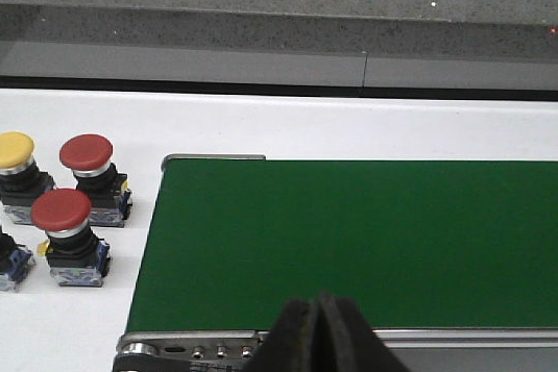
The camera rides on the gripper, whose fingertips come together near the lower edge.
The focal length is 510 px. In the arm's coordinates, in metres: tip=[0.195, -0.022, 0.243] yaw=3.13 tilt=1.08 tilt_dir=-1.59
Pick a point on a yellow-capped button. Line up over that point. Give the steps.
Yellow-capped button: at (8, 162)
Spot straight below the gripper: below the picture
Error right in the picture: about -0.217 m
Error up in the picture: about 0.229 m
Picture right, in the arm's axes = (cos(yaw), sin(yaw)) = (cos(3.13), sin(3.13)) = (-1.000, 0.012)
Picture up, in the arm's axes = (-sin(yaw), cos(yaw)) = (-0.012, -1.000)
Move = error right * picture right + error up * picture up = -0.217 * (-1.000, 0.012) + 0.229 * (-0.012, -1.000) = (0.214, -0.232) m
Target = tip + move = (0.195, -0.022) + (0.214, -0.232) = (0.409, -0.254) m
Length of the move = sqrt(0.214^2 + (-0.232)^2) = 0.316 m
Lined up already (within 0.02 m)? 0.316 >= 0.02, so no
